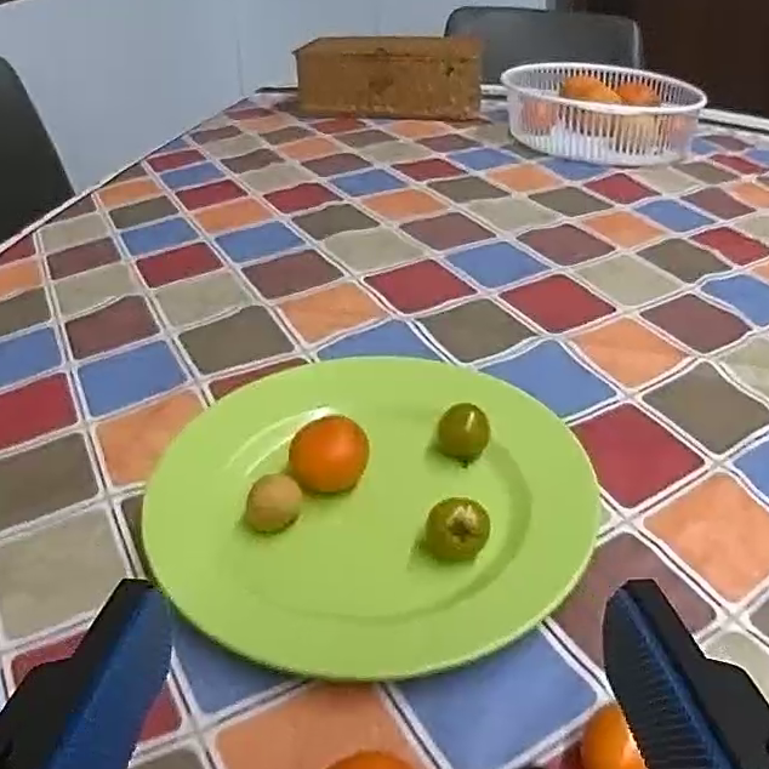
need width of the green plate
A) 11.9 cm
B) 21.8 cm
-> B)
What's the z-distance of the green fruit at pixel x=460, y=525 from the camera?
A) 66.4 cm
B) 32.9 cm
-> B)
